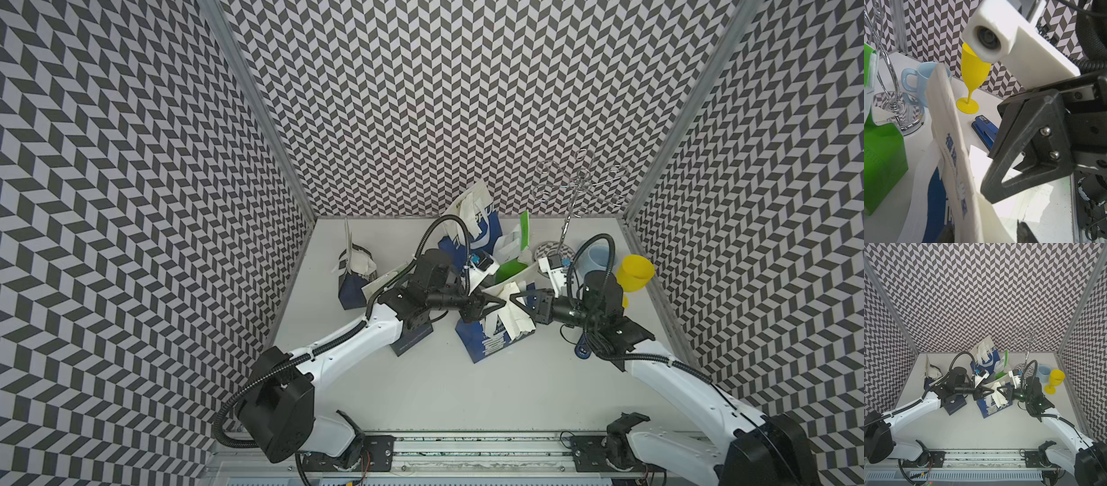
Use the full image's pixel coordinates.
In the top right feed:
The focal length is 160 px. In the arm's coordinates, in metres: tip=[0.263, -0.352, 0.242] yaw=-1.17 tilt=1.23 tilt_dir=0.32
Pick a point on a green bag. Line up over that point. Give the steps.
Green bag: at (874, 160)
Spot straight below the gripper: (979, 227)
Error right in the picture ≈ -0.127 m
Error up in the picture ≈ 0.105 m
Picture right, in the arm's axes = (cos(yaw), sin(yaw)) = (cos(-1.17), sin(-1.17)) = (0.390, -0.921)
Picture up, in the arm's axes = (-sin(yaw), cos(yaw)) = (0.921, 0.390)
Move = error right · picture right + error up · picture up = -0.127 · (0.390, -0.921) + 0.105 · (0.921, 0.390) = (0.047, 0.158) m
New position = tip + move = (0.263, -0.352) + (0.047, 0.158) = (0.310, -0.194) m
Distance to move = √(0.047² + 0.158²) = 0.165 m
Lined up to begin with (within 0.02 m)? 0.165 ≥ 0.02, so no
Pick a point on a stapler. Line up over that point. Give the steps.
Stapler: at (983, 130)
Spot straight below the gripper: (979, 227)
Error right in the picture ≈ 0.061 m
Error up in the picture ≈ 0.283 m
Picture right, in the arm's axes = (cos(yaw), sin(yaw)) = (cos(-1.17), sin(-1.17)) = (0.390, -0.921)
Picture up, in the arm's axes = (-sin(yaw), cos(yaw)) = (0.921, 0.390)
Move = error right · picture right + error up · picture up = 0.061 · (0.390, -0.921) + 0.283 · (0.921, 0.390) = (0.284, 0.054) m
New position = tip + move = (0.263, -0.352) + (0.284, 0.054) = (0.547, -0.298) m
Distance to move = √(0.284² + 0.054²) = 0.289 m
Lined up to begin with (within 0.02 m)? 0.289 ≥ 0.02, so no
